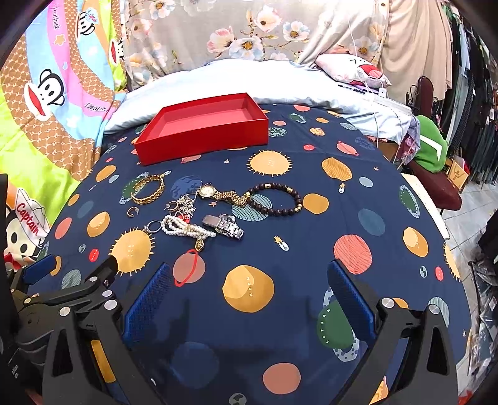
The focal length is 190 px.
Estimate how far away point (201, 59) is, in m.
0.95
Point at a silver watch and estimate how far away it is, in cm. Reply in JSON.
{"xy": [225, 226], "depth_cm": 20.1}
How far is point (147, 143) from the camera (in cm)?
28.9
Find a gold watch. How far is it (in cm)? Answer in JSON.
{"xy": [218, 193], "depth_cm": 25.4}
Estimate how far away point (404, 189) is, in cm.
24.8
